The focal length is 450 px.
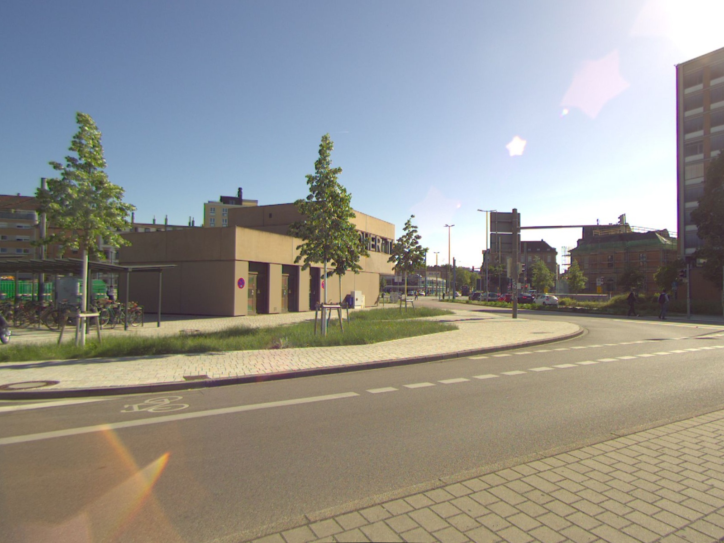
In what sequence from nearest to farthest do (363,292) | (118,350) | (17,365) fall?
(17,365), (118,350), (363,292)

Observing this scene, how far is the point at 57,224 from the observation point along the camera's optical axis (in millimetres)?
11758

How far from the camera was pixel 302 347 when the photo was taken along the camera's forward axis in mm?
10893

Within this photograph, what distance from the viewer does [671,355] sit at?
9.38 meters

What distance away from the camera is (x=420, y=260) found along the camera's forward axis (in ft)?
86.7

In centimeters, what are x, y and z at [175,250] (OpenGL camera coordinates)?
(-1039, 109, -2517)

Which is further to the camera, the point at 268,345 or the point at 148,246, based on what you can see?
the point at 148,246

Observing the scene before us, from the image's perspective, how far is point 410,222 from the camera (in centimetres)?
2677

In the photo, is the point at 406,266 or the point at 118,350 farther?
the point at 406,266

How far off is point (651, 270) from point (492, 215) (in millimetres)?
59936

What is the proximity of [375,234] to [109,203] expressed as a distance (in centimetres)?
2903

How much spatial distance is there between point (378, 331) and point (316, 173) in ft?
16.5

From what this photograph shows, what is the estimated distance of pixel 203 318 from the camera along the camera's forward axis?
20.9m

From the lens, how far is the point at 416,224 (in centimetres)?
2708

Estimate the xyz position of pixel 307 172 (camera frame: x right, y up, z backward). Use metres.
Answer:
(-1.69, 2.95, -13.93)

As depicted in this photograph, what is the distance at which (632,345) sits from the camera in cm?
1127

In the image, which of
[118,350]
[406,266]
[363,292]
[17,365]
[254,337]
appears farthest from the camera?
[363,292]

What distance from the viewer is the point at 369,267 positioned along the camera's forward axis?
3835 cm

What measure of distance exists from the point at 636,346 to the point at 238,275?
734 inches

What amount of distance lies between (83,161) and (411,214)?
17956mm

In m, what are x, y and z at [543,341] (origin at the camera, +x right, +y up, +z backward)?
(5.01, -1.87, -12.14)

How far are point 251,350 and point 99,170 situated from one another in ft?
19.5

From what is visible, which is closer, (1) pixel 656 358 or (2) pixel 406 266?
(1) pixel 656 358
